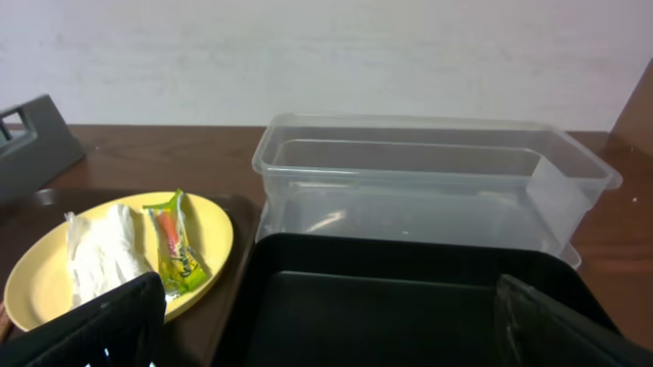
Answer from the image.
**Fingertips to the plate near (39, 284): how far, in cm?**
31.8 centimetres

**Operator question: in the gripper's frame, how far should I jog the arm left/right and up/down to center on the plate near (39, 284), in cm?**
24.9 centimetres left / 13.0 centimetres down

